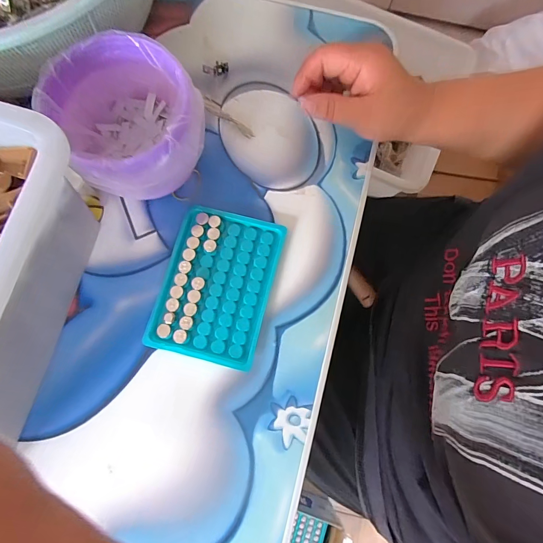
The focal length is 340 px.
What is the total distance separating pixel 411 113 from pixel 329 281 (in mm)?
159

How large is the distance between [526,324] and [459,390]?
5.3 cm

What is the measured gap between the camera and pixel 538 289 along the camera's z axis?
0.18 m

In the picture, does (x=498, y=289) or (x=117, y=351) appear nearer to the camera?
(x=498, y=289)

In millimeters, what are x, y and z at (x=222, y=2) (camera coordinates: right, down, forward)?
(-55, -298, 380)

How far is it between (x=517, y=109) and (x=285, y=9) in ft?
0.86

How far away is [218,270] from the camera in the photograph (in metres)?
0.31

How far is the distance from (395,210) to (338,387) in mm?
202

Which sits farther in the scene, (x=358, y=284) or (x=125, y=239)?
(x=358, y=284)

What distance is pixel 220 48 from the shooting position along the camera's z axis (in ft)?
1.19

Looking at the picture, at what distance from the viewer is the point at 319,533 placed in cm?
65.1

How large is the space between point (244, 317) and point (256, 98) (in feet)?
0.74

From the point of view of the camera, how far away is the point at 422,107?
0.943ft

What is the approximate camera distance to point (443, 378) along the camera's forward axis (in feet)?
0.73

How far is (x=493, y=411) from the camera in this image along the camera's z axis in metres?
0.18

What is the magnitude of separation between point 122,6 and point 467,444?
400 millimetres

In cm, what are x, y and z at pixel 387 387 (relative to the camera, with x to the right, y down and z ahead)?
(10.5, 10.6, 31.2)

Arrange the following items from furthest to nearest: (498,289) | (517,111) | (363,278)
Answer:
(363,278), (517,111), (498,289)

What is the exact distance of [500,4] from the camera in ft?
3.12

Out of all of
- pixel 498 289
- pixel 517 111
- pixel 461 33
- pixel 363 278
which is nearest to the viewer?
pixel 498 289

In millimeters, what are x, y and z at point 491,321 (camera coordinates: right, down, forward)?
(128, 29, 199)

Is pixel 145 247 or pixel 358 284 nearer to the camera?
pixel 145 247

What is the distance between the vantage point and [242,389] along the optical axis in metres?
0.28
